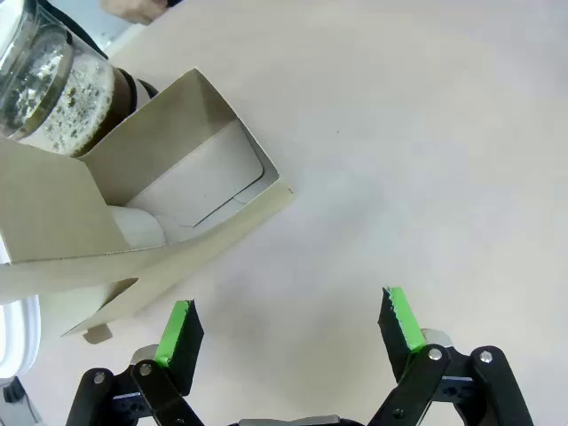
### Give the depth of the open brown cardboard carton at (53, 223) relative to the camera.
About 11.2 cm

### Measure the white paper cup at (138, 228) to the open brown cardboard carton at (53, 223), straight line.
About 10.7 cm

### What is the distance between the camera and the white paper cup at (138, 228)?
About 21.9 cm

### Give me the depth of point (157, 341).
About 25.4 cm

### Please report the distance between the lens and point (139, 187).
About 25.5 cm

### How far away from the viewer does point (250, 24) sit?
About 26.5 cm

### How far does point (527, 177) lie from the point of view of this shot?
About 21.9 cm

